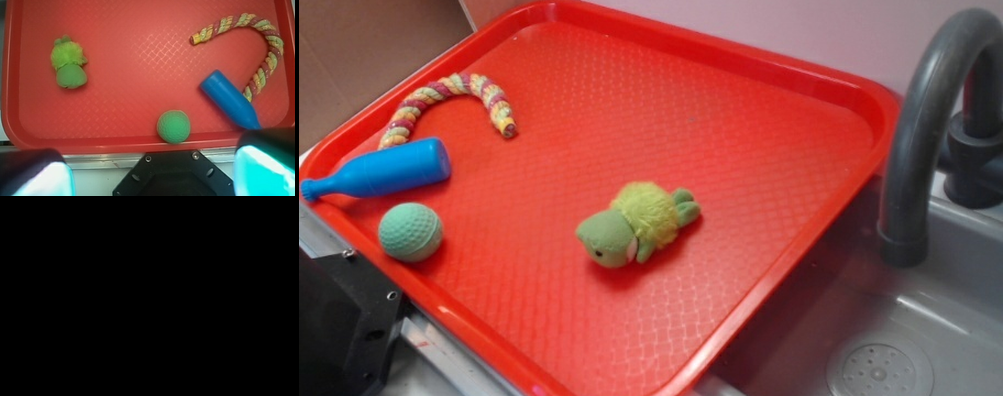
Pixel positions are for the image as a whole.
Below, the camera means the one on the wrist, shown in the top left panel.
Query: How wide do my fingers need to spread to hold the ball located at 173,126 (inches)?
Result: 1.6 inches
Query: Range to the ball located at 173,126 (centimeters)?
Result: 25.3 centimeters
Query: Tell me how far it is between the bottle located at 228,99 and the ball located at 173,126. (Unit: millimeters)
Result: 74 millimeters
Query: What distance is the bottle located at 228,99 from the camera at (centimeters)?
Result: 26.1 centimeters
